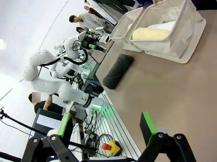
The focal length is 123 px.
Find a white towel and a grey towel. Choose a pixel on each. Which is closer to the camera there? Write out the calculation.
White towel: pixel (163, 25), depth ~ 42.4 cm
Grey towel: pixel (118, 71), depth ~ 66.2 cm
Compare the depths: 42.4 < 66.2
Closer: white towel
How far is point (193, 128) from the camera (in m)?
0.246
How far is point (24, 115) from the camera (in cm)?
281.6
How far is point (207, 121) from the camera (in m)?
0.218
